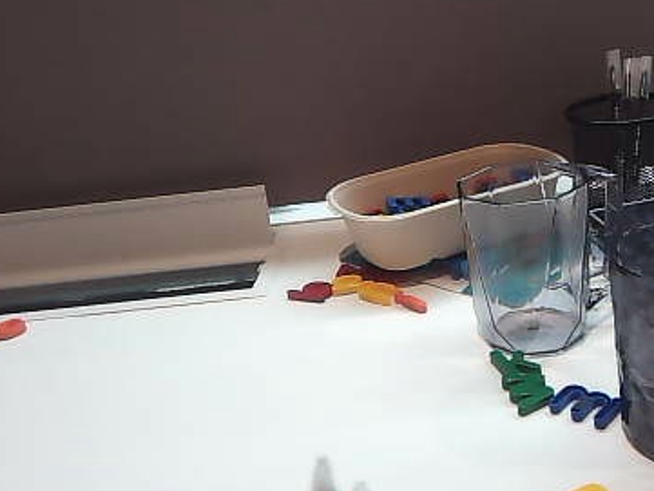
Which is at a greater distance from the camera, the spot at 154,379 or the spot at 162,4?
That would be the spot at 162,4.
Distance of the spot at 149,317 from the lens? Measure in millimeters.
Estimated at 638 mm.
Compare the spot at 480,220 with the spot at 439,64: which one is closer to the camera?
The spot at 480,220, by the look of it.
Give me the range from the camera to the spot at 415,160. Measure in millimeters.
The spot at 415,160 sits about 733 mm away.
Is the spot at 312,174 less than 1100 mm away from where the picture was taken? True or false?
true
